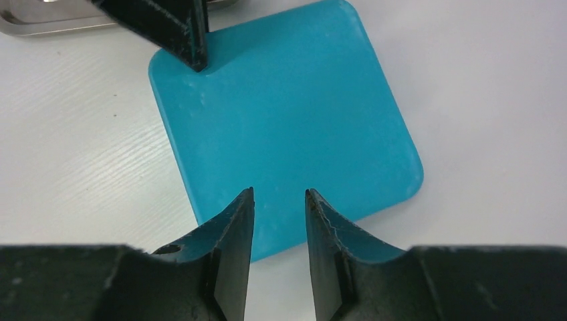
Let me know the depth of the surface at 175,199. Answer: Its depth is about 11 in.
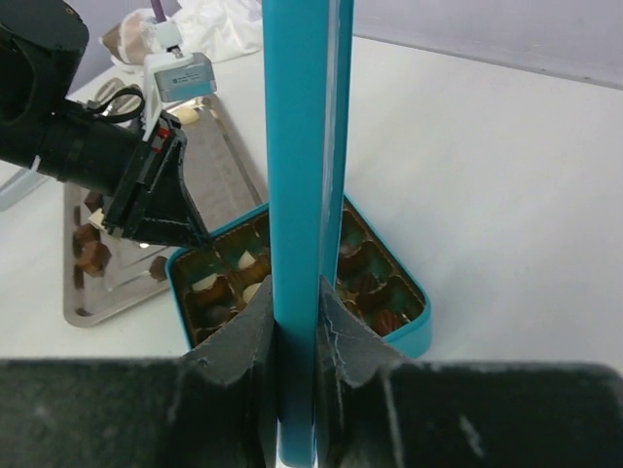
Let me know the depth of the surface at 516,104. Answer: Its depth is about 20 in.
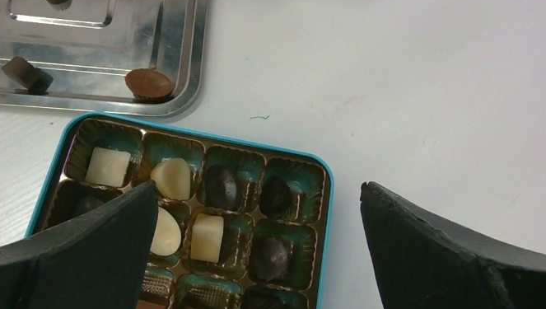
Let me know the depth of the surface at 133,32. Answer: Its depth is about 12 in.
